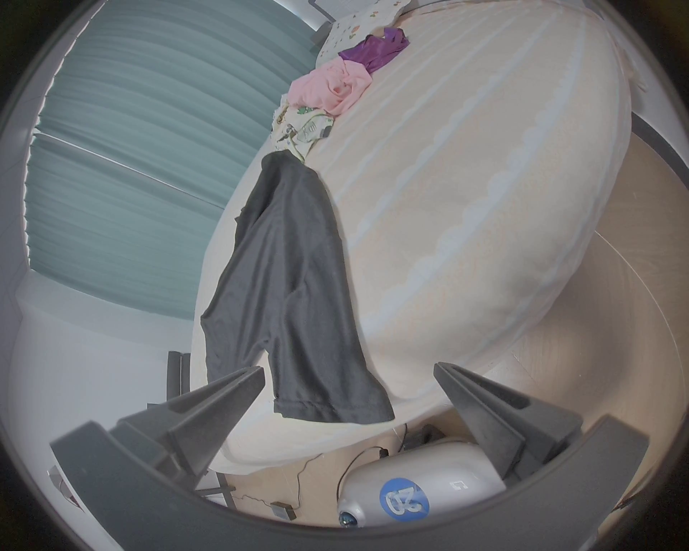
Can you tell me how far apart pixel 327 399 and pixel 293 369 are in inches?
1.73

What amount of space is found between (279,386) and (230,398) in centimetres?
13.1

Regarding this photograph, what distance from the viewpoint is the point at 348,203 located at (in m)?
0.202

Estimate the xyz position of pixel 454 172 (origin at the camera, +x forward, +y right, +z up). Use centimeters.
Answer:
(12.4, 8.8, 8.3)

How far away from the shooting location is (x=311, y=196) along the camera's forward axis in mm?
235

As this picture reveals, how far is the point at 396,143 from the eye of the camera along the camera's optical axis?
7.02 inches

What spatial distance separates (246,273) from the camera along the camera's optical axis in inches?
13.98

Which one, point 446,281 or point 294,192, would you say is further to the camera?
point 294,192

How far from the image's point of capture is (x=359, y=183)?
0.655 ft

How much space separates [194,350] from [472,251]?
1.031m

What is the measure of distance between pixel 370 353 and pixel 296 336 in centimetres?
8.4

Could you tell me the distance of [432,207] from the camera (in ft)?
0.430

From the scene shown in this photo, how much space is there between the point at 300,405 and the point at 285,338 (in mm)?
70

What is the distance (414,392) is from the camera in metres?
0.118

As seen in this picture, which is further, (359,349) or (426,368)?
(359,349)

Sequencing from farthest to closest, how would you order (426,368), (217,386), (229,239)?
(229,239), (426,368), (217,386)

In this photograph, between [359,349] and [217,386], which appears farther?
[359,349]

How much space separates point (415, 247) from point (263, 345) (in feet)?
0.714

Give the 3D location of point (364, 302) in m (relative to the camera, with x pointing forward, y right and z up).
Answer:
(0.150, 0.017, -0.022)

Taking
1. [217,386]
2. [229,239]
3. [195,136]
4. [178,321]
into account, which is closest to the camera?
[217,386]

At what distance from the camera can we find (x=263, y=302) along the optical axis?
0.866ft

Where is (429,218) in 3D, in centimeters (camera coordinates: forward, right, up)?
(13.1, 6.5, 4.4)

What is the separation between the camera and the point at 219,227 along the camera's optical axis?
104.3 cm
